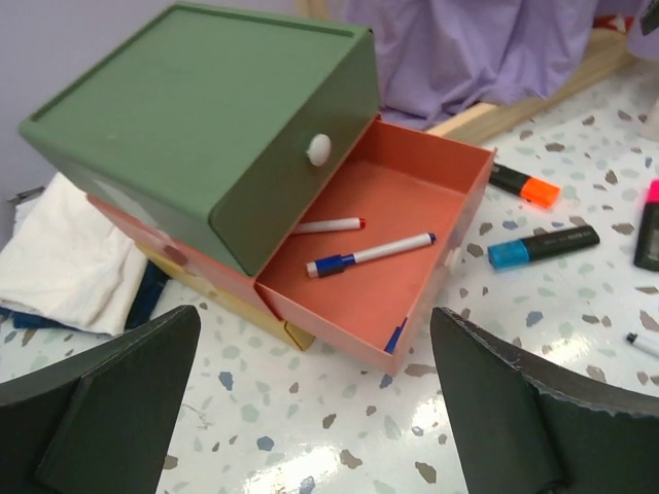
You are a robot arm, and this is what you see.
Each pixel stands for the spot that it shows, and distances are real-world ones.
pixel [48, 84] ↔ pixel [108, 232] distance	9.7 inches.
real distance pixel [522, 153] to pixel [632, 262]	6.8 inches.
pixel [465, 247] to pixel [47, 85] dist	23.1 inches.
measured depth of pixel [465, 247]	16.7 inches.
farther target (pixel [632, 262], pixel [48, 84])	Pixel [48, 84].
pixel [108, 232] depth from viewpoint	18.7 inches.
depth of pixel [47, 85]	21.3 inches.
